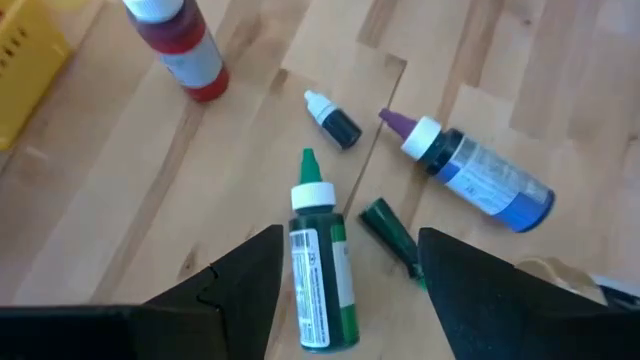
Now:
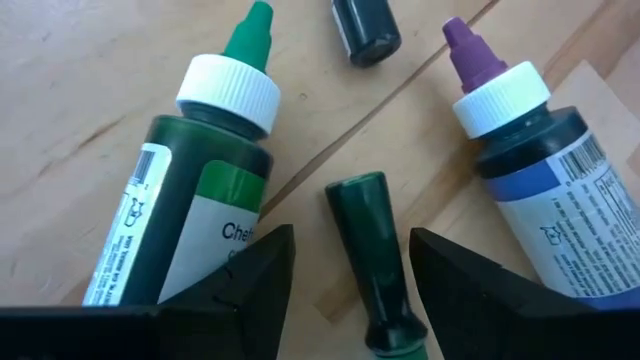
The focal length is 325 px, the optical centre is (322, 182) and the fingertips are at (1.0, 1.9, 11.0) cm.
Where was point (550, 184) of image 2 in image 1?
[457, 170]
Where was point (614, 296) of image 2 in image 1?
[508, 206]
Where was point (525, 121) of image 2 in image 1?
[435, 143]
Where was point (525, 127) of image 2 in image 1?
[437, 146]
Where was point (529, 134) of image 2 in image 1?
[440, 148]
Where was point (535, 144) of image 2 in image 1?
[444, 152]
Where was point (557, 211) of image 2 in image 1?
[466, 180]
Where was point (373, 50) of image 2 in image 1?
[351, 141]
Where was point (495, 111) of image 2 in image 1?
[420, 145]
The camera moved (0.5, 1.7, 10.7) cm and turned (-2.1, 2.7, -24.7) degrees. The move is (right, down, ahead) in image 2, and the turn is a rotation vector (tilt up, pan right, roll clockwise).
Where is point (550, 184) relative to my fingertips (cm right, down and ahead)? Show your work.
Same point in image 1: (457, 170)
Lens distortion: small
Without the rotation = (457, 170) rotated by (2.1, -2.7, 24.7) degrees = (435, 212)
Shift in x = 435 − 550 = -115 px
Pixels from centre = 435 − 322 = 113 px
Depth = (focal length × move right − pixels from centre × move ahead) / shift = (325 × 0.5 − 113 × 10.7) / (-115) = (162.5 − 1209.1) / (-115) = -1046.6 / (-115) = 9.1 cm
Right of the camera = (x − centre x) × depth / focal length = (550 − 322) × 9.1 / 325 = 6.4 cm
Down from the camera = (y − centre y) × depth / focal length = (184 − 182) × 9.1 / 325 = 0.1 cm
From the fingertips = (right, down, depth) − fingertips = (6.4, 0.1, 9.1) − (1.0, 1.9, 11.0) = (5.4, -1.8, -1.9) cm
Between the fingers? no
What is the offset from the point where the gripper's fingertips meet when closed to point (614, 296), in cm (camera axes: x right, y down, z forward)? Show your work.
Same point in image 1: (508, 206)
Lens distortion: small
Without the rotation = (508, 206) rotated by (2.1, -2.7, 24.7) degrees = (464, 264)
Shift in x = 464 − 614 = -150 px
Pixels from centre = 464 − 322 = 142 px
Depth = (focal length × move right − pixels from centre × move ahead) / shift = (325 × 0.5 − 142 × 10.7) / (-150) = (162.5 − 1519.4) / (-150) = -1356.9 / (-150) = 9.0 cm
Right of the camera = (x − centre x) × depth / focal length = (614 − 322) × 9.0 / 325 = 8.1 cm
Down from the camera = (y − centre y) × depth / focal length = (296 − 182) × 9.0 / 325 = 3.2 cm
From the fingertips = (right, down, depth) − fingertips = (8.1, 3.2, 9.0) − (1.0, 1.9, 11.0) = (7.1, 1.3, -2.0) cm
Between the fingers? no
